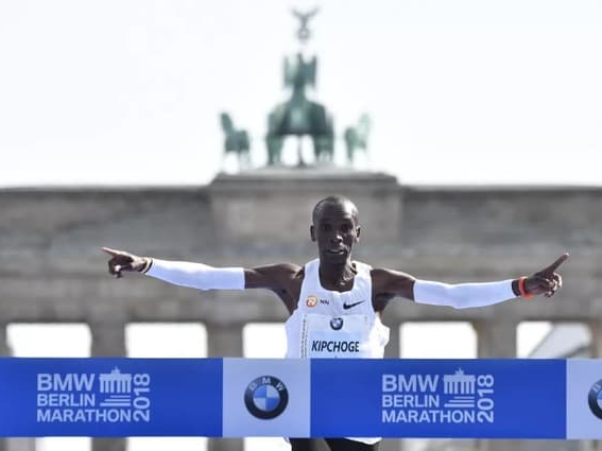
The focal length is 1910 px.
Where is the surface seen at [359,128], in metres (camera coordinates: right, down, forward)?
(1.72, -2.84, 56.28)

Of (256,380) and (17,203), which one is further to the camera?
(17,203)

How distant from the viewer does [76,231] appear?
56.1 metres

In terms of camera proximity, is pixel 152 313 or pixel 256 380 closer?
pixel 256 380

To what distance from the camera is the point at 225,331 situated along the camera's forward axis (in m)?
56.3

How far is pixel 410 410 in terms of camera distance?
10.1 meters

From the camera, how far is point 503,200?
183ft

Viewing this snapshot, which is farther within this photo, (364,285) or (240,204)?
(240,204)

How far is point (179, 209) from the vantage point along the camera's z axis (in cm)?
5643

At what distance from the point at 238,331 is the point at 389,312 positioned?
14.8ft

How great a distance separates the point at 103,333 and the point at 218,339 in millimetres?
3361

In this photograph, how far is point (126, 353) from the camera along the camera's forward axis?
5637cm

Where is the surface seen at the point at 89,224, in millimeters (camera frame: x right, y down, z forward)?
(-6176, -31, 55932)

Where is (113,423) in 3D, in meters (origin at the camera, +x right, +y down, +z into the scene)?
(-0.98, 1.04, 10.02)

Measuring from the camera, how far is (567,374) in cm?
1029

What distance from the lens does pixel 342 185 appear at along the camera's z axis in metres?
55.4

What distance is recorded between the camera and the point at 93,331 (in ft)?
184

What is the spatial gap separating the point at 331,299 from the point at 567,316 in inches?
1863

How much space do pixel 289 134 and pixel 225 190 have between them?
2633 mm

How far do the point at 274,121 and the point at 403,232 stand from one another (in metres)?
5.14

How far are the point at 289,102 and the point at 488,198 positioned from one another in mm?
6679
